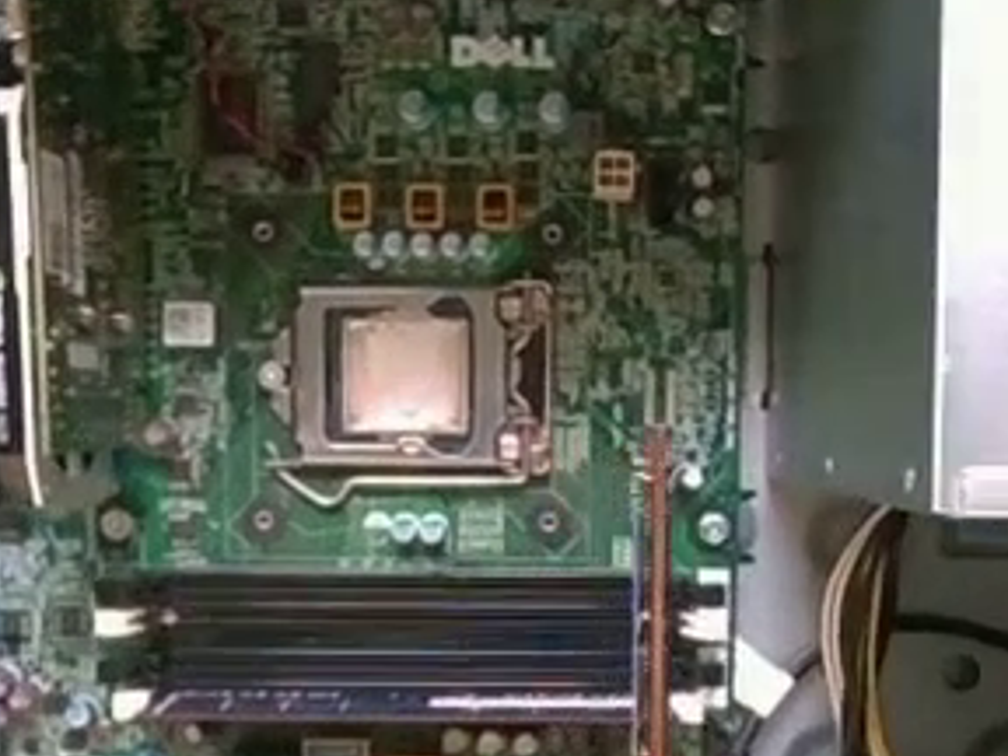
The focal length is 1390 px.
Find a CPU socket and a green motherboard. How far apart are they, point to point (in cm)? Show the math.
CPU socket: at (397, 383), depth ≈ 35.7 cm
Green motherboard: at (386, 215), depth ≈ 35.8 cm
Difference across the image ≈ 4.4 cm
Depth difference = 35.8 - 35.7 = 0.1 cm
Distance = √(difference across the image² + depth difference²) = √(4.4² + 0.1²) = 4.4 cm
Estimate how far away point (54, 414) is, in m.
0.30
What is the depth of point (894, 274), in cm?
24.6
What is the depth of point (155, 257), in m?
0.36
